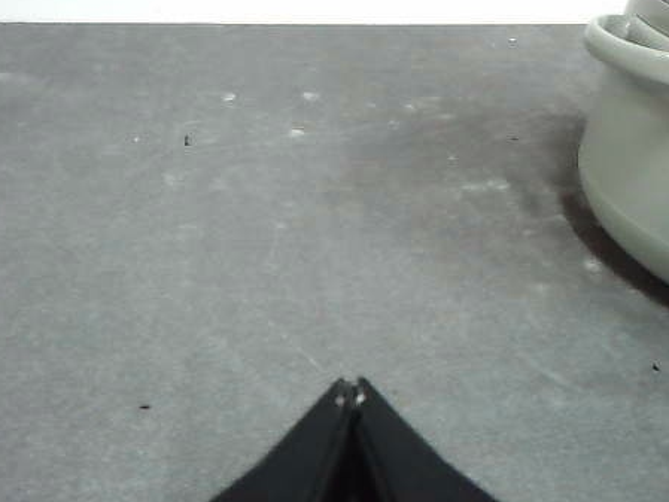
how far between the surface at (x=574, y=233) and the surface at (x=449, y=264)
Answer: 0.08 m
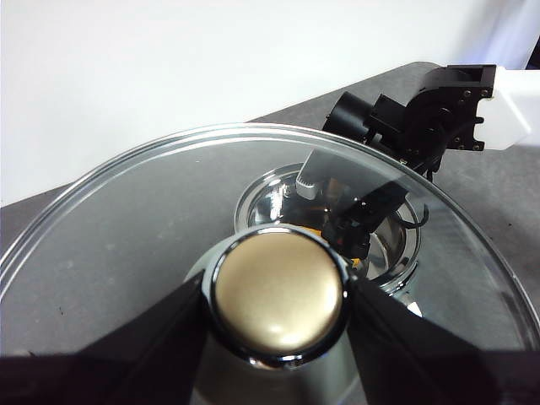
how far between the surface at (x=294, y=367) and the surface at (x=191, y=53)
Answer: 0.74 m
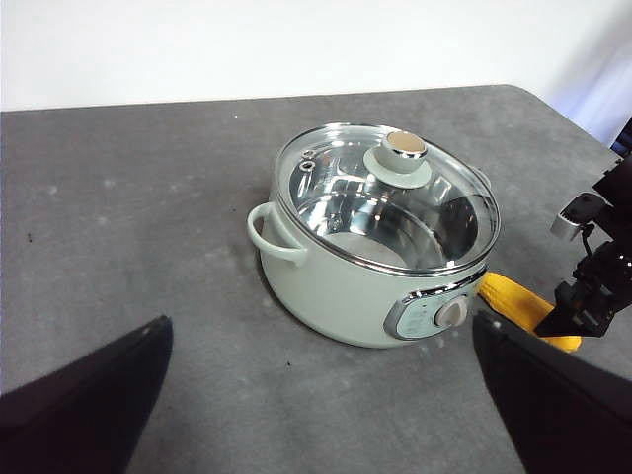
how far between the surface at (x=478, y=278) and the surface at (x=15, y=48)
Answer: 0.67 m
